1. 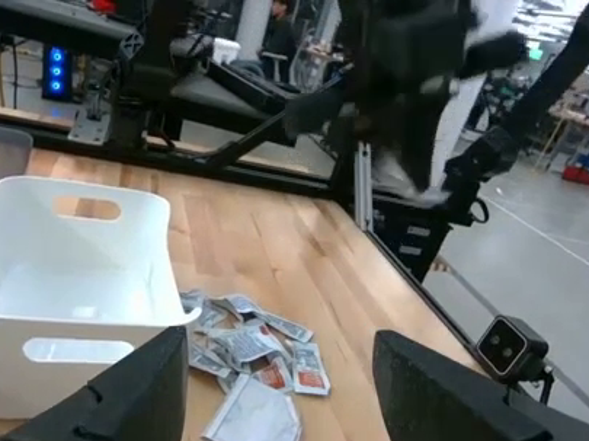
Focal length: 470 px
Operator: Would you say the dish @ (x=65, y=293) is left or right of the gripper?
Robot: left
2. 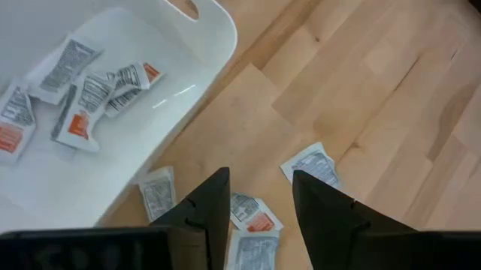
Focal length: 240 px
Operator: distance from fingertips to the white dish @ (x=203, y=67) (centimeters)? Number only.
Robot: 14.4
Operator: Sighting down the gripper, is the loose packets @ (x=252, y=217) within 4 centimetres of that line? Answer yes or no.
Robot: No
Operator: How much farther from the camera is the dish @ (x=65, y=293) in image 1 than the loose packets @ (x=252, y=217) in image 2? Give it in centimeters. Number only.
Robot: 17.9
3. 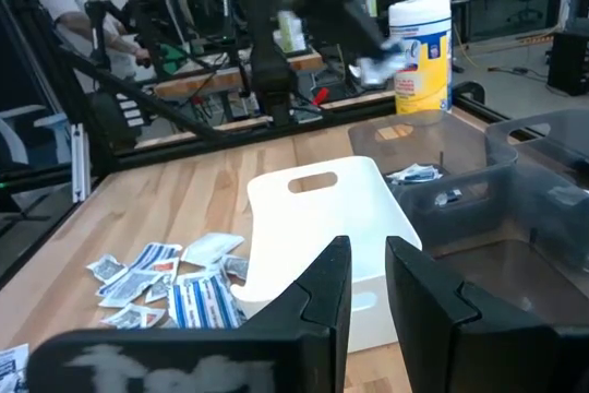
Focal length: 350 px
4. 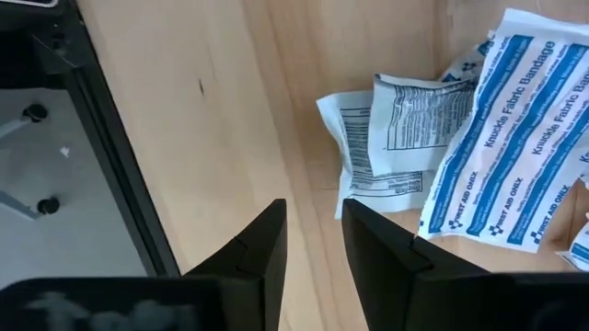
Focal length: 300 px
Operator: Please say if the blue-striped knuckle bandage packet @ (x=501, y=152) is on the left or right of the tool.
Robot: right
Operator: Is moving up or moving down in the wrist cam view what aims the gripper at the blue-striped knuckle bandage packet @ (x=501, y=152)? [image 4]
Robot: up
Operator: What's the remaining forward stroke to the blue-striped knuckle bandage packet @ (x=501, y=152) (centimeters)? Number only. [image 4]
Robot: 1.3
